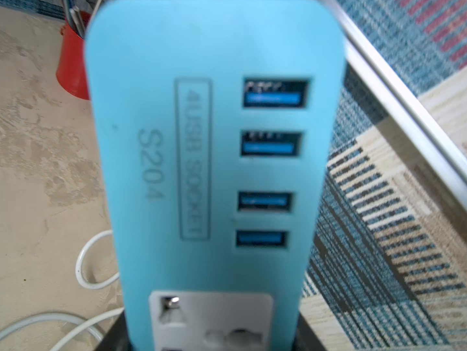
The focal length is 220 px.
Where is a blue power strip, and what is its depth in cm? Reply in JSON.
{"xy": [216, 75], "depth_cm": 4.5}
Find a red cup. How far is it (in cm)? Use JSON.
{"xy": [71, 68], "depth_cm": 40.6}
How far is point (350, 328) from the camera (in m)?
0.420
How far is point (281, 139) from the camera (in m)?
0.049
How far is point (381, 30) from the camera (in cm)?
30.4
